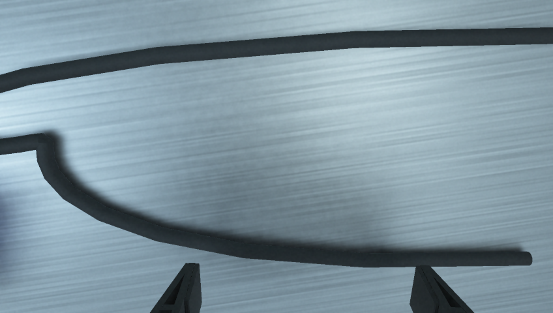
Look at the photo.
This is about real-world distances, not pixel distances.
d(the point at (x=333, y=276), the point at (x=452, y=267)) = 4.2 centimetres
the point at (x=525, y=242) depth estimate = 14.5 centimetres
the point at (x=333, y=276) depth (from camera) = 14.5 centimetres
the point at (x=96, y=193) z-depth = 13.2 centimetres
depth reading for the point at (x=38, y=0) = 11.5 centimetres
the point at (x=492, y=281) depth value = 14.9 centimetres
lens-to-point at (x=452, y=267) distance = 14.6 centimetres
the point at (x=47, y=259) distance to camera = 13.7 centimetres
